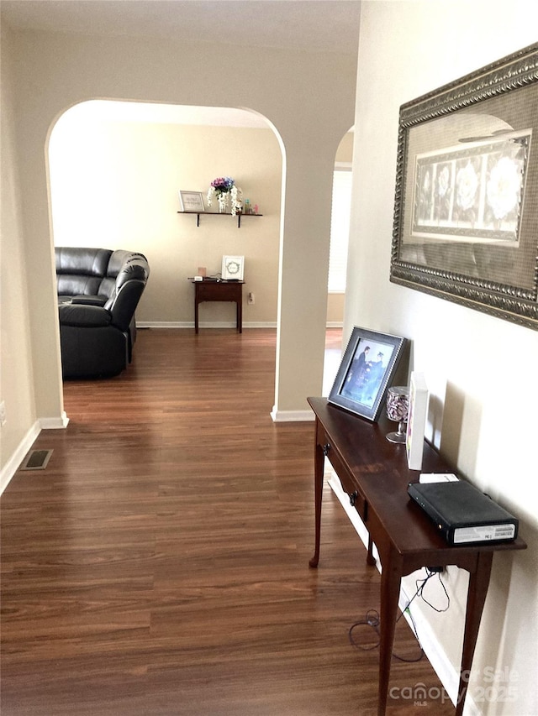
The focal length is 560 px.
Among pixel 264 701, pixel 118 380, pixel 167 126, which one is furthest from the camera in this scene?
pixel 167 126

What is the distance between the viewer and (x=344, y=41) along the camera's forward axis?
3385mm

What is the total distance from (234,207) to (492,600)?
609 centimetres

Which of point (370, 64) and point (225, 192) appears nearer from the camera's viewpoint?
point (370, 64)

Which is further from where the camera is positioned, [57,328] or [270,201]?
[270,201]

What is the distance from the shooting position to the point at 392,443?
1.93m

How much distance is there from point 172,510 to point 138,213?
503 cm

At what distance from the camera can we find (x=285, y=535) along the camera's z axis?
104 inches

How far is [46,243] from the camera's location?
3.60m

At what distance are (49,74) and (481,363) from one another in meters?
3.15

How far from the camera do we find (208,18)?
306cm

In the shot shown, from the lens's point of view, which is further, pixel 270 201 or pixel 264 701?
pixel 270 201

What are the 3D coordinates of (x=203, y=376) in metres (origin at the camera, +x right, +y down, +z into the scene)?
(-0.61, 0.17, 5.21)

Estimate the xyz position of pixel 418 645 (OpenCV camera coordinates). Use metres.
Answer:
(0.53, 1.02, 1.98)

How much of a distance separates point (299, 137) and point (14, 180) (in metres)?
1.80

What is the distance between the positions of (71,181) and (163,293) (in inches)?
67.8

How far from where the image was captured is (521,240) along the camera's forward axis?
1.37 metres

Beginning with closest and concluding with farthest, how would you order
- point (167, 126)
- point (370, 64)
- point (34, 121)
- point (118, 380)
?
1. point (370, 64)
2. point (34, 121)
3. point (118, 380)
4. point (167, 126)

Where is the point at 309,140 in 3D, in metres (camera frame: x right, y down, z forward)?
(0.27, -1.44, 3.71)

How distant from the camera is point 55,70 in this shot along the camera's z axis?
3379mm

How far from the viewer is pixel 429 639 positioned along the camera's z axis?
1.92 metres

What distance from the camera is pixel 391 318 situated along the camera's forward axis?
7.53ft

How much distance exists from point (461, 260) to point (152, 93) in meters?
2.61
